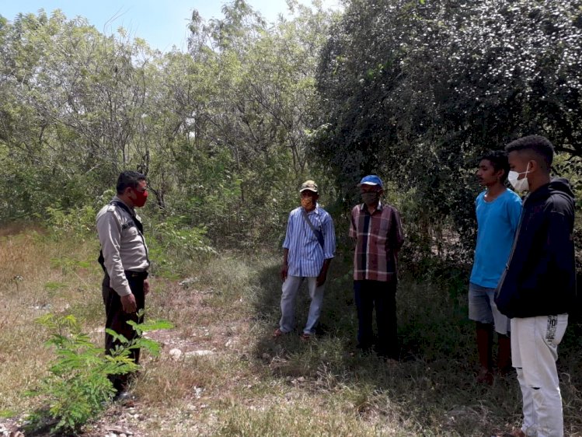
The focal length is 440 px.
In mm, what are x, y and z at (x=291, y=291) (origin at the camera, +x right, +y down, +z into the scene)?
(0, 783, 4727)

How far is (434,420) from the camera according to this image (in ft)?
9.86

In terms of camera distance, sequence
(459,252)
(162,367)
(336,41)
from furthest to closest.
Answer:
(336,41) > (459,252) > (162,367)

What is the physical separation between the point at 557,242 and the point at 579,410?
151 cm

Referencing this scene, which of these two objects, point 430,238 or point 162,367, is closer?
point 162,367

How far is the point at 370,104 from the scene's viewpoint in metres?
5.73

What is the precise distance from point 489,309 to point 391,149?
2.79 m

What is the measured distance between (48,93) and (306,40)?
671 cm

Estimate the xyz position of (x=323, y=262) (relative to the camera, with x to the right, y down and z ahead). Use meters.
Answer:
(0.34, 0.46, 4.64)

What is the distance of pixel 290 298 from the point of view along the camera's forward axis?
475 cm

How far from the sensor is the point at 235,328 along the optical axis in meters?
5.13

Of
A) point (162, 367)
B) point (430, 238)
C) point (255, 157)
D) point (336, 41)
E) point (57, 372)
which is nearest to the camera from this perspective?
point (57, 372)

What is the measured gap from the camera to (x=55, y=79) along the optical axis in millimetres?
11256

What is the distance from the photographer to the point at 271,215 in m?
9.34

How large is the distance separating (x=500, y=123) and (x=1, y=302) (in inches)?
255

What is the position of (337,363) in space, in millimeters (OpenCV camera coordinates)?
(418, 1297, 3966)

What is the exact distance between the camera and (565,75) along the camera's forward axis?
142 inches

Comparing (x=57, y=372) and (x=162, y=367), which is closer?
(x=57, y=372)

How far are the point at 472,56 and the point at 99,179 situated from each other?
10.2m

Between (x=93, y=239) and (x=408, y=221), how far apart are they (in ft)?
20.5

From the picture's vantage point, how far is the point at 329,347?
4.24 m

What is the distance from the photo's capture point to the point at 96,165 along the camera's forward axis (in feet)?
38.1

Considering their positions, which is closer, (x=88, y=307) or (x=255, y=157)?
(x=88, y=307)
